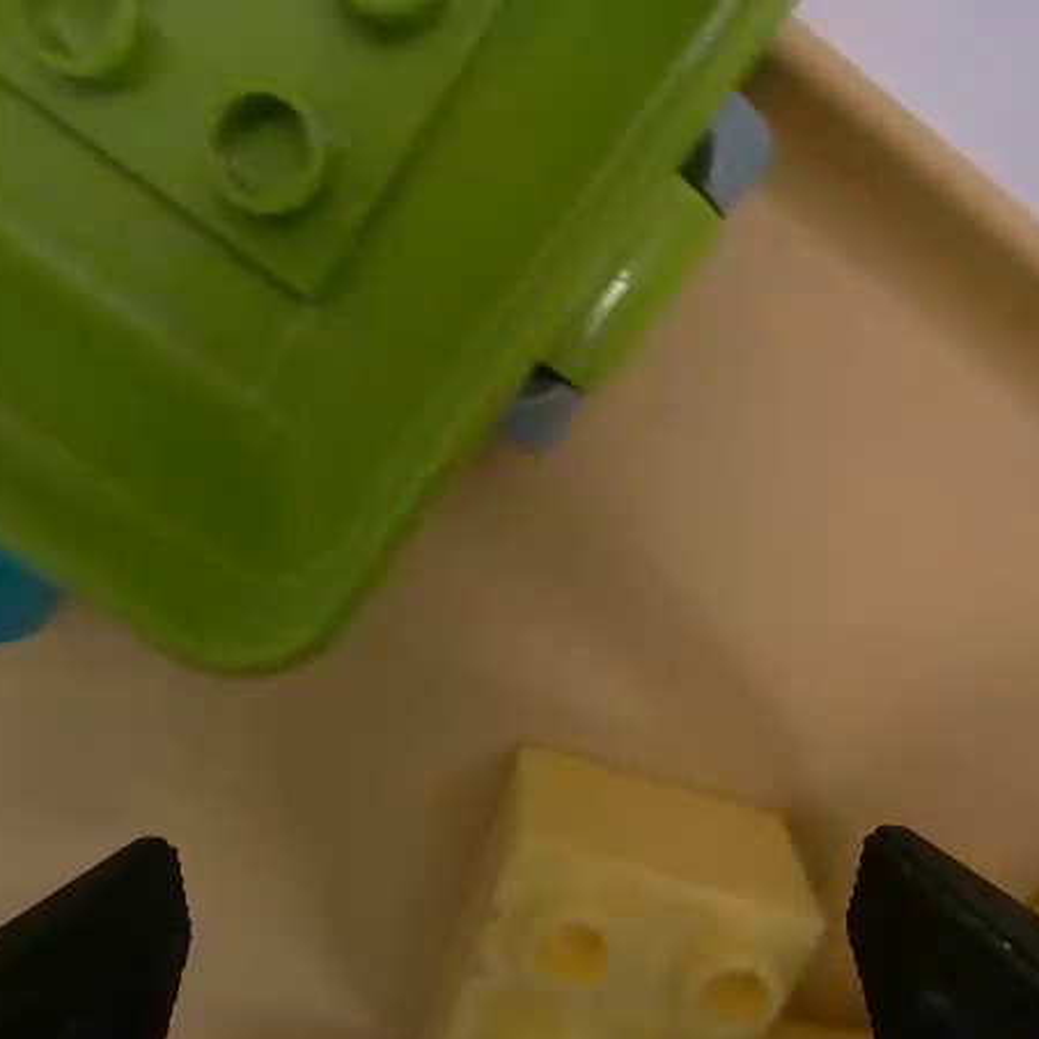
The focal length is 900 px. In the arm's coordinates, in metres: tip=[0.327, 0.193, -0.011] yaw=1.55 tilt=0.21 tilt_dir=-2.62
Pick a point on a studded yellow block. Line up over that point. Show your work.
Studded yellow block: at (647, 884)
Where the gripper would land: (522, 884)
Gap right in the picture ≈ 0.013 m
Gap up in the picture ≈ 0.003 m
Picture right, in the arm's axes = (cos(yaw), sin(yaw)) = (cos(1.55), sin(1.55)) = (0.021, 1.000)
Picture up, in the arm's axes = (-sin(yaw), cos(yaw)) = (-1.000, 0.021)
Move = gap right × picture right + gap up × picture up = 0.013 × (0.021, 1.000) + 0.003 × (-1.000, 0.021) = (-0.003, 0.013) m
New position = tip + move = (0.327, 0.193) + (-0.003, 0.013) = (0.324, 0.206) m
Distance to move = √((-0.003)² + 0.013²) = 0.013 m
Lined up before the move (within 0.02 m)? 0.013 < 0.02, so yes
